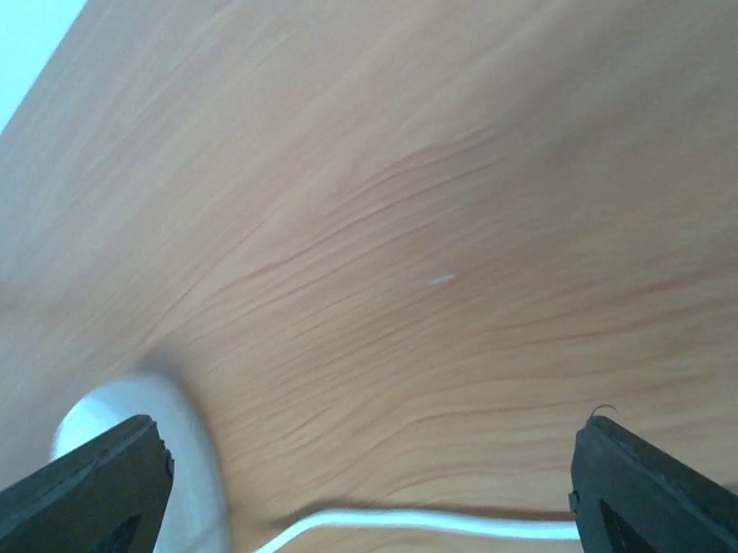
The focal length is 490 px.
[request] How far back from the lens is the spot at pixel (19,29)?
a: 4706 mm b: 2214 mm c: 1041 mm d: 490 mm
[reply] d
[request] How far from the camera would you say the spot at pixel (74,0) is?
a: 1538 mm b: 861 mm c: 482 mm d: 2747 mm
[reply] c
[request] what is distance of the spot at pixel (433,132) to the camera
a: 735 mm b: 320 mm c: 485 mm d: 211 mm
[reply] d
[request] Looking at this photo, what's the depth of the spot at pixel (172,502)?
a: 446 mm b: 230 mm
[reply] b
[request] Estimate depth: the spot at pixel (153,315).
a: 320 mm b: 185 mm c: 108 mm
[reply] a
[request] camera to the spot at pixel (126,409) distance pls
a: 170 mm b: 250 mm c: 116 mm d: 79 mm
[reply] b
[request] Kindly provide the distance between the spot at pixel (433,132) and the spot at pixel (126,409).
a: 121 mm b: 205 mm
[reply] b
